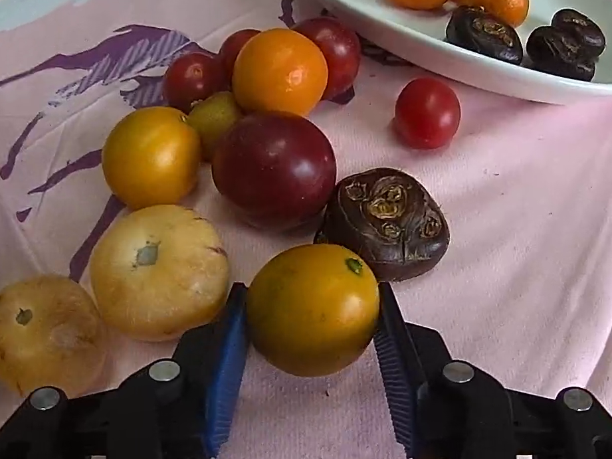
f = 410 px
Query: Would the dark fruit at [275, 163] make it through a 8 cm-wide passage?
A) Yes
B) No
Result: A
Query: what is distance of the dark fruit at [275, 163] to the camera
A) 8 cm
B) 12 cm
Result: B
